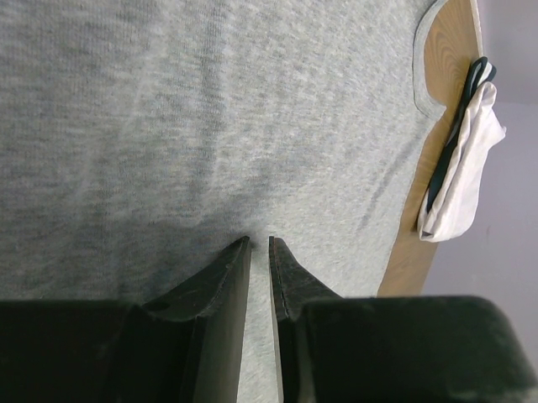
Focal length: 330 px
1. left or right to line up w/ the grey cloth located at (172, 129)?
Left.
